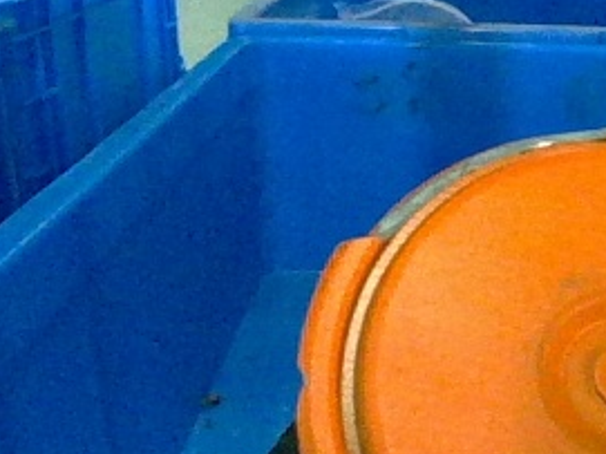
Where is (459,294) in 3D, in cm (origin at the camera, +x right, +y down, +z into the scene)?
(1.1, 0.5, 6.5)

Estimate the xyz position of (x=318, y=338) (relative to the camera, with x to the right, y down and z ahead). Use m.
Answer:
(0.001, 0.008, 0.067)

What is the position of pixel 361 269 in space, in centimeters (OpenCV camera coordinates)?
(0.4, 0.3, 6.8)

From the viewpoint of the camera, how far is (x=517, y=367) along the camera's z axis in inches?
2.47

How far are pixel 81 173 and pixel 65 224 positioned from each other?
35mm

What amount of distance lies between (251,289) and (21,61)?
247 mm

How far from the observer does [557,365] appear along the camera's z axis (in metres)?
0.06

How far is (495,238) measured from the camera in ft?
0.21

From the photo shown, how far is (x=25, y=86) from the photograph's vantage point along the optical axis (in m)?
0.66

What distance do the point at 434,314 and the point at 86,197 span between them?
26.1 cm

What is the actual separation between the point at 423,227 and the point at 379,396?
0.01m

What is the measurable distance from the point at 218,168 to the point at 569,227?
42.1 centimetres

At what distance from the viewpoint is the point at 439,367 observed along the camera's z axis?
6.4 centimetres

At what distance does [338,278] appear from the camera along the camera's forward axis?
0.07 metres

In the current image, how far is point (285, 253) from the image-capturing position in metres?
0.59

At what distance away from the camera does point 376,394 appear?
0.211 feet

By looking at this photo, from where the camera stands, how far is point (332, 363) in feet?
0.22

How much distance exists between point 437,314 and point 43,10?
688mm
